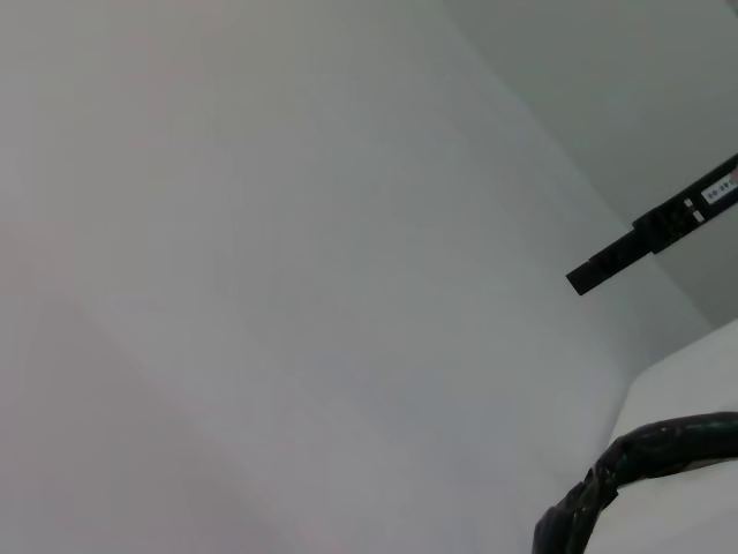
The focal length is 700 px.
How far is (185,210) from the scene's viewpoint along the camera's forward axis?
0.50 meters

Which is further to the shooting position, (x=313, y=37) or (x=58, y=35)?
(x=313, y=37)

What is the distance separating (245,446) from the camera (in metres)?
0.43

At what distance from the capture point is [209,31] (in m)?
0.61

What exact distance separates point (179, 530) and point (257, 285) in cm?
18.2

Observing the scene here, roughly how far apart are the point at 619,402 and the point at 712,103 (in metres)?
0.43

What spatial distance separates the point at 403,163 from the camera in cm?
71.3

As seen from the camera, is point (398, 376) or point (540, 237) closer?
point (398, 376)

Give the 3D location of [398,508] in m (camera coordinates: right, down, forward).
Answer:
(0.025, 0.157, 0.484)

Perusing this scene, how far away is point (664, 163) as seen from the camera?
0.95 meters

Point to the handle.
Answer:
[646,456]

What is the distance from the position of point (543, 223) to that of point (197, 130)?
0.46 metres

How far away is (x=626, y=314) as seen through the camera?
86.9cm

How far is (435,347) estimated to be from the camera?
23.57 inches

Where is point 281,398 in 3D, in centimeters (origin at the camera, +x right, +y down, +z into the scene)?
(-5.3, 7.9, 46.8)

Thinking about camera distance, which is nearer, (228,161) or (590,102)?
(228,161)

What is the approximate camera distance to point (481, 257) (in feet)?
2.36

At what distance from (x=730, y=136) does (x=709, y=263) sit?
6.73 inches
